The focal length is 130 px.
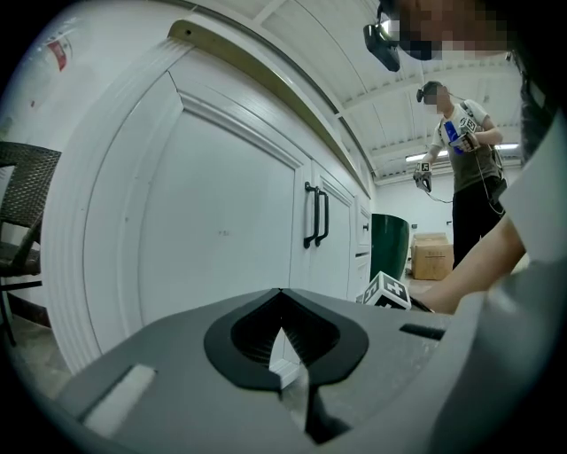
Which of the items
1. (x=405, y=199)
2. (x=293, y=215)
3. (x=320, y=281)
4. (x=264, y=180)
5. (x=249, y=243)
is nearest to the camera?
(x=249, y=243)

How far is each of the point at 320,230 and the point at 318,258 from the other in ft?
0.188

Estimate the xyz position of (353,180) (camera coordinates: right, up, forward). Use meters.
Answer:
(0.300, 0.185, 0.510)

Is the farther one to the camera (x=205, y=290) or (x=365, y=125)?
(x=365, y=125)

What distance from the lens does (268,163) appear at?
19.1cm

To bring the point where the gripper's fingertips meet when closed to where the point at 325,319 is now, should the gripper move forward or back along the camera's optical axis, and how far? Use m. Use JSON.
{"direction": "back", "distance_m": 0.049}

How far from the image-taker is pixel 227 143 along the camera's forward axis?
5.66 inches

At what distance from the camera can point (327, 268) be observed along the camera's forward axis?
29.4cm

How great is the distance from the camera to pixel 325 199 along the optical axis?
0.864 ft

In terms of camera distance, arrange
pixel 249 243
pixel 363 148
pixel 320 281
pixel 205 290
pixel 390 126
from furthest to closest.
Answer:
1. pixel 363 148
2. pixel 390 126
3. pixel 320 281
4. pixel 249 243
5. pixel 205 290

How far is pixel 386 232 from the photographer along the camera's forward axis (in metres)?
0.778

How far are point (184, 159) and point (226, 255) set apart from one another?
0.364 feet

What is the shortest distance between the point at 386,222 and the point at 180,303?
3.494 feet

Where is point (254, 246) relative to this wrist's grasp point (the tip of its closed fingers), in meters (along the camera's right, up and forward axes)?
(-0.043, 0.026, 0.056)

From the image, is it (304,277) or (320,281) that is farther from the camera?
(320,281)

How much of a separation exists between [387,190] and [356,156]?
1.749 metres

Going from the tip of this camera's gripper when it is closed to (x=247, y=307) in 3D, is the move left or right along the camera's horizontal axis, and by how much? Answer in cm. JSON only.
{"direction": "left", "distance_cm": 3.0}

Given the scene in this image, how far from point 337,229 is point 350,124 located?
2917 mm

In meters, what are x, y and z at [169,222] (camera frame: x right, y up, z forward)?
(-0.102, 0.002, 0.100)

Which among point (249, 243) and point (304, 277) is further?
point (304, 277)

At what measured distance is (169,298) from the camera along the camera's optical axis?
0.092 metres

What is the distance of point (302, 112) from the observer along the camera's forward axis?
24.5 cm

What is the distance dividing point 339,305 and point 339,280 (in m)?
0.316

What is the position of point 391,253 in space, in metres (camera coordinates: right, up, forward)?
(0.743, -0.199, 0.761)

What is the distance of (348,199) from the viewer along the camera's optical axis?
43.0 cm

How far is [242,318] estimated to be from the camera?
2.46 inches

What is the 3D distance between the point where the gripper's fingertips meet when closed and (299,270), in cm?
11.8
